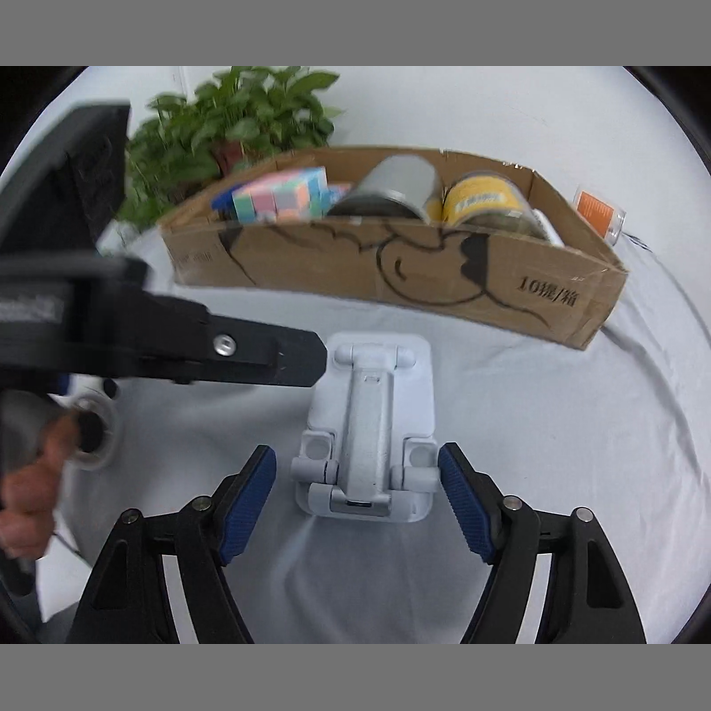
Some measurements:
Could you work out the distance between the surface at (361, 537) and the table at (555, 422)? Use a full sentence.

Going straight from the surface at (361, 537) to the table at (555, 422) covers 5.1 in.

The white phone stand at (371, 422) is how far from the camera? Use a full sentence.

The depth of the white phone stand at (371, 422) is 4.6 in.

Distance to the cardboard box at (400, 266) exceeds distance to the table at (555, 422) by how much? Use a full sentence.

Along the optical axis, the cardboard box at (400, 266) is offset behind the table at (555, 422) by 1.5 in.

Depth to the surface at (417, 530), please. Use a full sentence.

The depth of the surface at (417, 530) is 4.5 in.

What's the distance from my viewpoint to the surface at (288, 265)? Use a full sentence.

Seen from the camera, the surface at (288, 265) lies at a depth of 7.8 in.

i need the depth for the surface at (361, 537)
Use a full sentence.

Seen from the camera, the surface at (361, 537) lies at a depth of 4.5 in.

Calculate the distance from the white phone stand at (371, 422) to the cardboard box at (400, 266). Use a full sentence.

The Euclidean distance from the white phone stand at (371, 422) to the cardboard box at (400, 266) measures 4.3 in.

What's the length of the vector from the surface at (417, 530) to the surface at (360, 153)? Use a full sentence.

The surface at (417, 530) and the surface at (360, 153) are 21.3 in apart.

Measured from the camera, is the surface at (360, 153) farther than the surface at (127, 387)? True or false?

true

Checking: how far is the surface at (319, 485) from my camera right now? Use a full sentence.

The camera sees the surface at (319, 485) at a depth of 4.2 in.

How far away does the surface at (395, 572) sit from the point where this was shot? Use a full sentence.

The depth of the surface at (395, 572) is 4.1 in.

